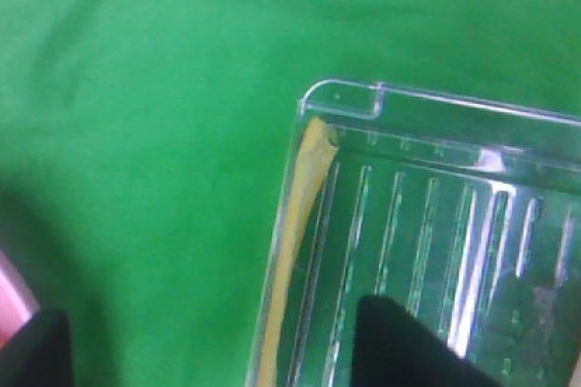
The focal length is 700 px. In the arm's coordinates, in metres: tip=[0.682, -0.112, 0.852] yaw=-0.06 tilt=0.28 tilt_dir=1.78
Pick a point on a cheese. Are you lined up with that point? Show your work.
Cheese: at (282, 282)
Where the gripper would land: (218, 233)
Gap right in the picture: about 0.022 m
Gap up in the picture: about -0.015 m
Picture right, in the arm's axes = (cos(yaw), sin(yaw)) = (cos(-0.06), sin(-0.06)) = (0.998, -0.060)
Picture up, in the arm's axes = (-sin(yaw), cos(yaw)) = (0.060, 0.998)
Move = gap right * picture right + gap up * picture up = 0.022 * (0.998, -0.060) + (-0.015) * (0.060, 0.998) = (0.021, -0.016) m
New position = tip + move = (0.682, -0.112) + (0.021, -0.016) = (0.703, -0.128) m
Length of the move = sqrt(0.021^2 + (-0.016)^2) = 0.026 m
Lined up (within 0.02 m)? 0.026 >= 0.02, so no
